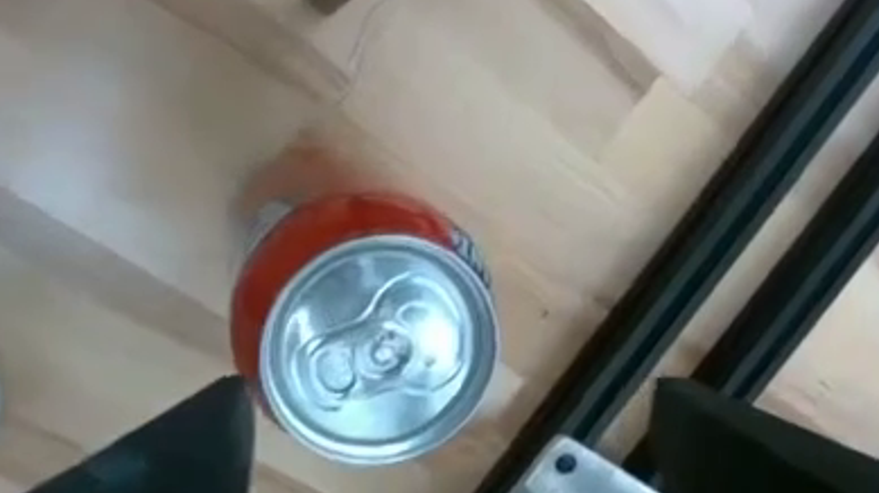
- From where this photo was taken, how far away is the orange can near column 364, row 317 (mm)? Just the number.
= 160
- is the orange can near column 364, row 317 thinner than 30mm across
Reply YES or NO.
= NO.
